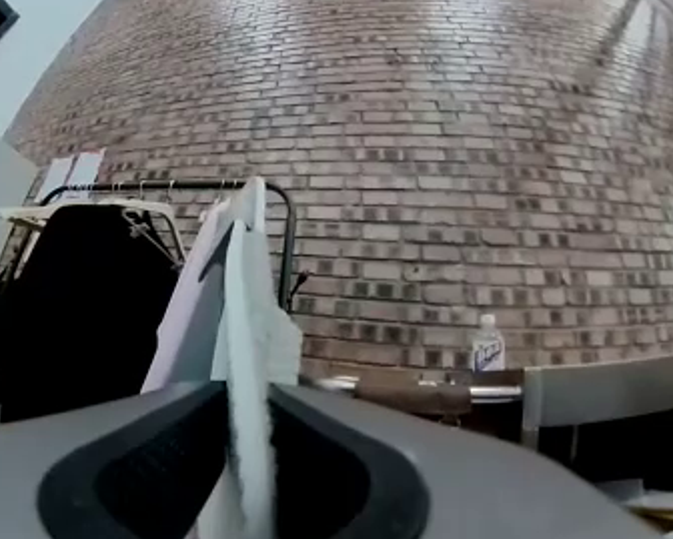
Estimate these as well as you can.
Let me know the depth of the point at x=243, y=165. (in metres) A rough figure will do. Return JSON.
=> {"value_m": 1.06}
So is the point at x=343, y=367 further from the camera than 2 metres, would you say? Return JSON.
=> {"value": false}
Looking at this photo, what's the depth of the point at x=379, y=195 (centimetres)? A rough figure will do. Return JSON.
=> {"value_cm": 101}
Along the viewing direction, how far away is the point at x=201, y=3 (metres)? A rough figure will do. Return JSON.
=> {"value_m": 1.57}
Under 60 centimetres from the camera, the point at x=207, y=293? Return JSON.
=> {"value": true}
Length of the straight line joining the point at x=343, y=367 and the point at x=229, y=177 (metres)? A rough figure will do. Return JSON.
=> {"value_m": 0.77}
